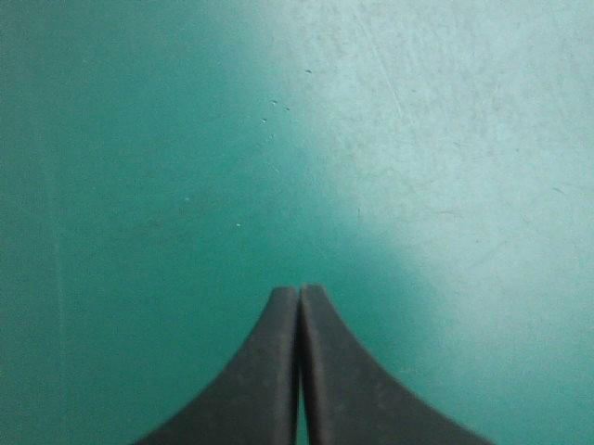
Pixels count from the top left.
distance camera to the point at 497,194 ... 27.1 centimetres
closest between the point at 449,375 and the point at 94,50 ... the point at 449,375
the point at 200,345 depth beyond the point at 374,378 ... 22.3 centimetres
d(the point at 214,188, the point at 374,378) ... 24.2 centimetres
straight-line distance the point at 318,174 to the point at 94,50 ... 18.8 centimetres
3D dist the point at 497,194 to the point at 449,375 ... 10.9 centimetres
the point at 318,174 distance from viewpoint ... 29.3 centimetres
